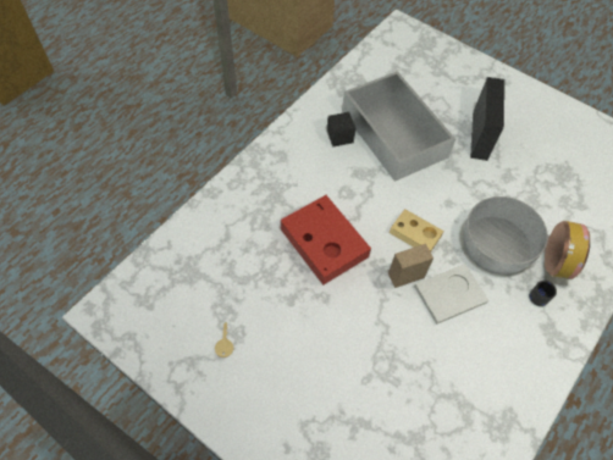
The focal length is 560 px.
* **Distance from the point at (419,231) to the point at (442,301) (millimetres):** 120 millimetres
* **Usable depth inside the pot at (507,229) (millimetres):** 46 millimetres
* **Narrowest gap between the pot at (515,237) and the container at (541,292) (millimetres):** 27 millimetres
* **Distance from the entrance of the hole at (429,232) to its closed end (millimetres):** 13 millimetres
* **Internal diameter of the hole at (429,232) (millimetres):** 22 millimetres
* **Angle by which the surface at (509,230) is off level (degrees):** 1°
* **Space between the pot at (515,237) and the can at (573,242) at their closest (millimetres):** 12 millimetres
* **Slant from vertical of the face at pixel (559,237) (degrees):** 1°
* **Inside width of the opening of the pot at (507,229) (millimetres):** 116 millimetres
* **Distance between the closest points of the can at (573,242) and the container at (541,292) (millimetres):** 12 millimetres
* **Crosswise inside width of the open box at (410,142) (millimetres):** 101 millimetres
